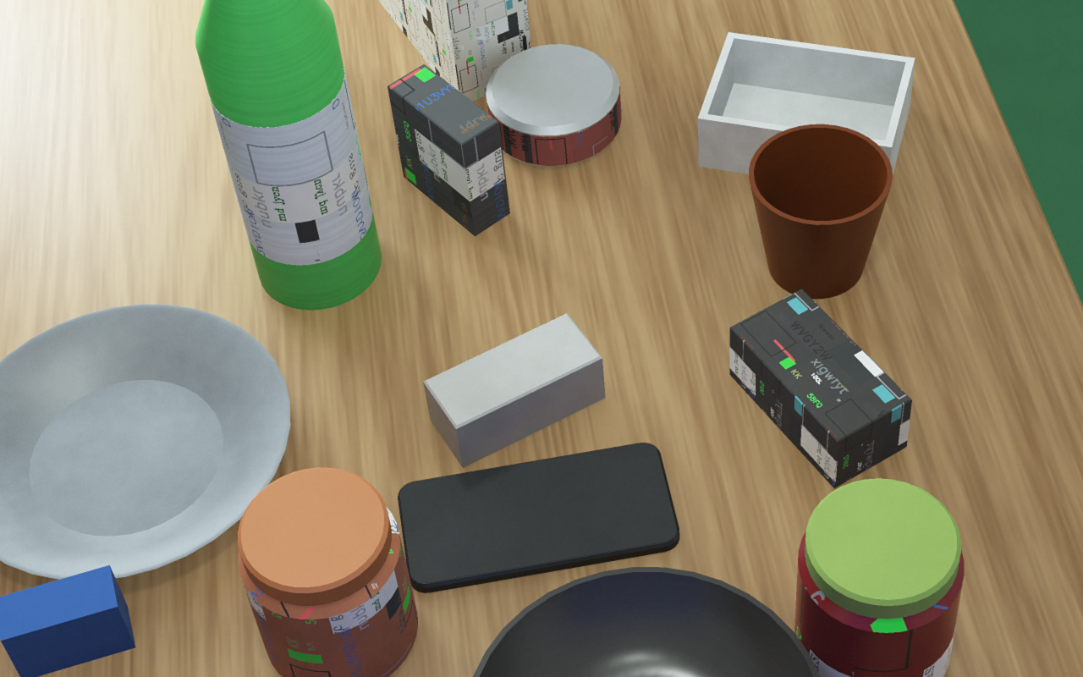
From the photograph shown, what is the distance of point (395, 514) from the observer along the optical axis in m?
1.057

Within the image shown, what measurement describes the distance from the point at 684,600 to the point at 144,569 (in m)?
0.284

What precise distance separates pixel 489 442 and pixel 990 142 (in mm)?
385

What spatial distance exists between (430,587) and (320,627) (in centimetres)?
9.9

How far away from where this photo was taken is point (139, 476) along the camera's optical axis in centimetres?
108.2

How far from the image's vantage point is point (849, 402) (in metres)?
1.030

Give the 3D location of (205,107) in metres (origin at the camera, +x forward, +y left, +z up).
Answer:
(1.285, 0.224, 0.154)

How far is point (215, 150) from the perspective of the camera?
125.7 cm

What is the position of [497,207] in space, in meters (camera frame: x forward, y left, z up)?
(1.187, 0.027, 0.080)

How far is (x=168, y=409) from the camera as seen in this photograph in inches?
43.80

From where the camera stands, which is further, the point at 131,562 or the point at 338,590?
the point at 131,562

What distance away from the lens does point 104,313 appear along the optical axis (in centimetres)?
113.8

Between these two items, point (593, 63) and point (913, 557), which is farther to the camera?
point (593, 63)

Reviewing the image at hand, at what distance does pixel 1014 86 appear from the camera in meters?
2.109

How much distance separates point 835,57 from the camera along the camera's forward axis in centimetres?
121.6

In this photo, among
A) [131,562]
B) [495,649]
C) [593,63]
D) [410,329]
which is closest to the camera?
[495,649]

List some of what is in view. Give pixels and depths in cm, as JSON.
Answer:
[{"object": "box", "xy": [819, 388], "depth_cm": 103.8}]

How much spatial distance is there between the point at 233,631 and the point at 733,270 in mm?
367
